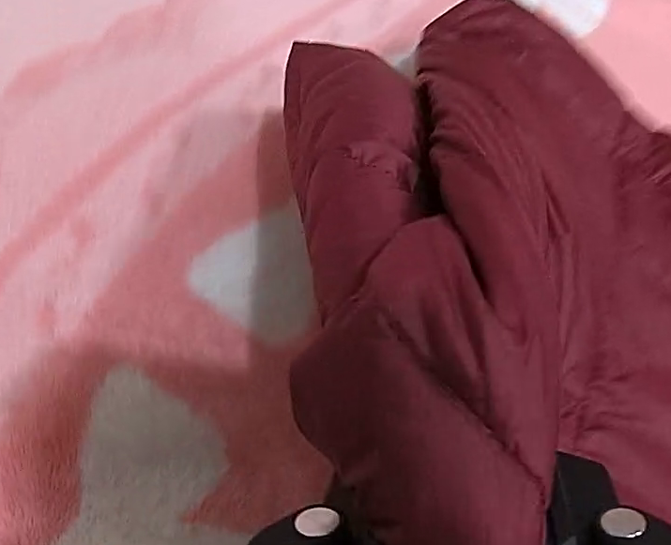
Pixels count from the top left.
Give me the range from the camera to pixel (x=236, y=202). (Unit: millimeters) About 223 mm.
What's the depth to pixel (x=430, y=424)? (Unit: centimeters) About 8.7 cm.
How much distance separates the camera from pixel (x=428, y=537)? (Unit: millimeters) About 78 mm.
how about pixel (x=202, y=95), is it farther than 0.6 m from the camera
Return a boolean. False
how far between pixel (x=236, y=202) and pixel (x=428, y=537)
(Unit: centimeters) About 16.8 cm.
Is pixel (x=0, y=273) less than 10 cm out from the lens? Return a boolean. False
